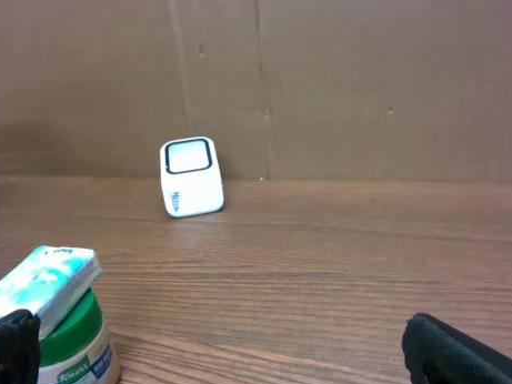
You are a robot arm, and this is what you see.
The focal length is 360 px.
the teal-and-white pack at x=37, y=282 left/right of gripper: left
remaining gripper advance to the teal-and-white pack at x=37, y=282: 0.133 m
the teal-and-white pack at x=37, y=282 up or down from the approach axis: down
